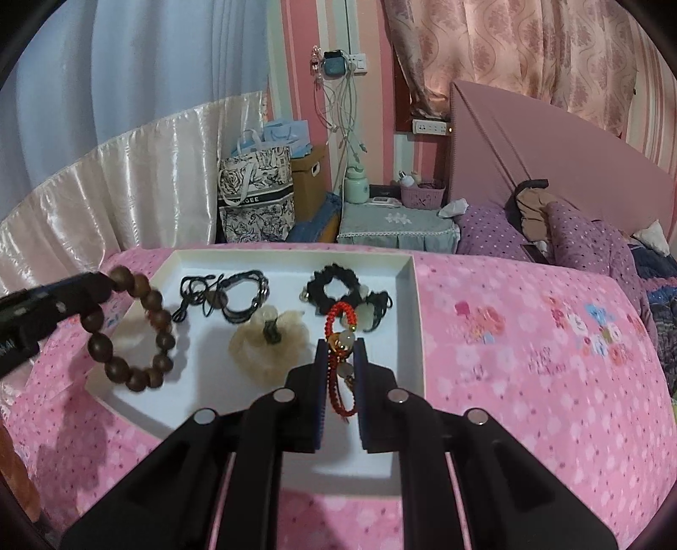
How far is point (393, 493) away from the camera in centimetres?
13.9

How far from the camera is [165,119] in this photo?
1.476 feet

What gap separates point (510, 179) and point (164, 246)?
1.30 metres

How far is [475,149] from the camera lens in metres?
0.85

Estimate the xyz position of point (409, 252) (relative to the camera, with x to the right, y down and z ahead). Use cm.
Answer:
(9.2, -3.3, 33.1)

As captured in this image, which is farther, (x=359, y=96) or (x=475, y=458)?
(x=359, y=96)

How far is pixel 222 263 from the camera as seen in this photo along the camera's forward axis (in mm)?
330

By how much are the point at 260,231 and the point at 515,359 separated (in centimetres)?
84.6

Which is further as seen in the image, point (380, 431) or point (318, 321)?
point (318, 321)

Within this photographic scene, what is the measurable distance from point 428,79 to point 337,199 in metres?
0.71

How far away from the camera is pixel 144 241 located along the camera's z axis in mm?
541

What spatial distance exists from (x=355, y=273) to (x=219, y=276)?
0.603 ft

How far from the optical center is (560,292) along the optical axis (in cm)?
25.4

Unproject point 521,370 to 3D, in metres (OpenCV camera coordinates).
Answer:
(0.174, 0.089, 0.193)

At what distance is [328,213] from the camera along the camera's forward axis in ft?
3.65

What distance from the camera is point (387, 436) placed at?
6.7 centimetres

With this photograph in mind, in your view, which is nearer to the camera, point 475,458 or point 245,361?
point 475,458

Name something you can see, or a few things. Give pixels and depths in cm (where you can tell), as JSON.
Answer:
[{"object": "white tray", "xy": [416, 322], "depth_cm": 22.5}, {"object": "pink bedspread", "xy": [528, 381], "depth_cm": 18.3}, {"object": "limp red cord bracelet", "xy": [338, 334]}, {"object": "wooden bead bracelet", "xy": [131, 334]}]
